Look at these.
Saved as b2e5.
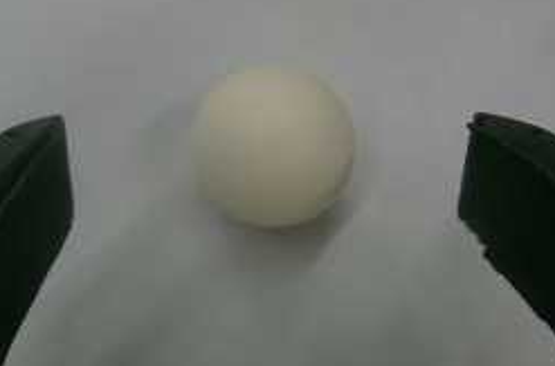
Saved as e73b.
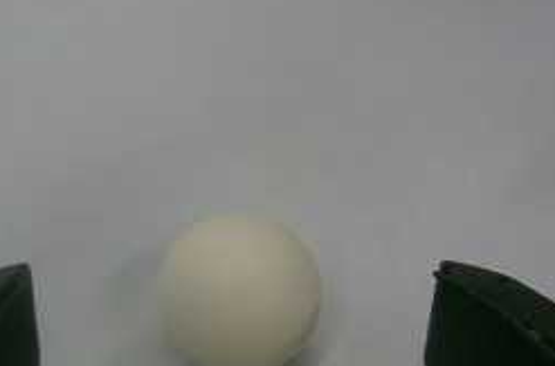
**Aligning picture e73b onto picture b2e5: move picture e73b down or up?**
Up.

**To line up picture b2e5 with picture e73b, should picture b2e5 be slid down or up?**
Down.

